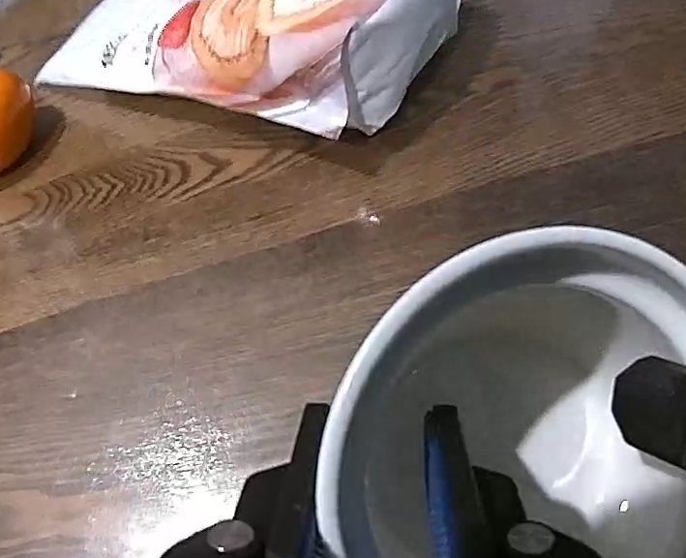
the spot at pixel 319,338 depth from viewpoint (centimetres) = 21.2
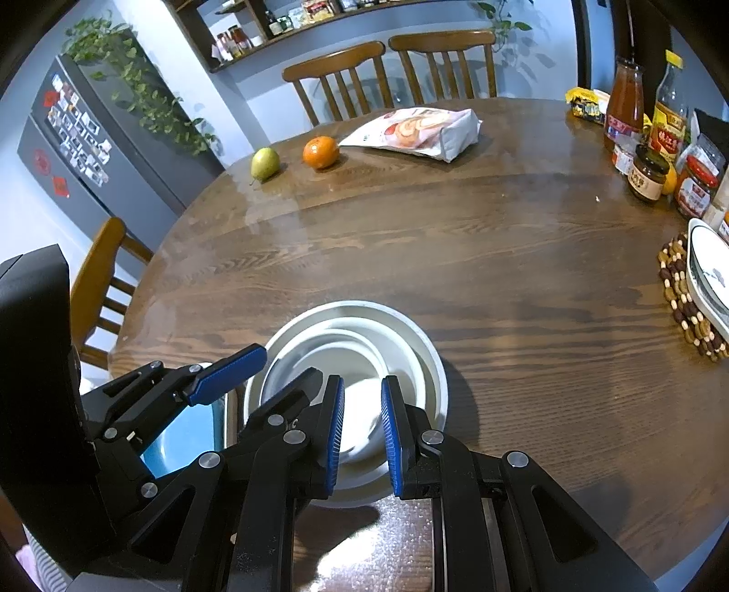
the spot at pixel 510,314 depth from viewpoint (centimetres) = 22.2
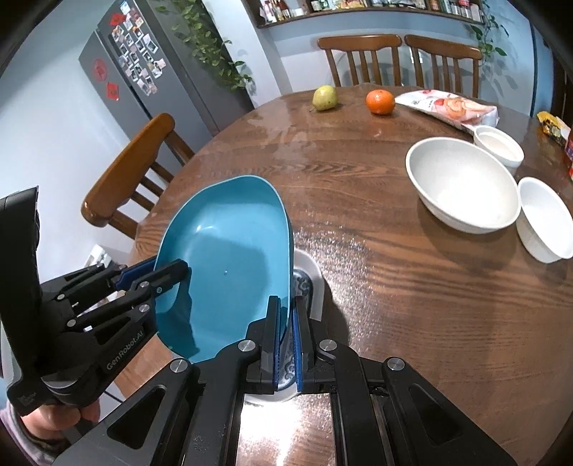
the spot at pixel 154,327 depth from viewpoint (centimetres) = 10.9
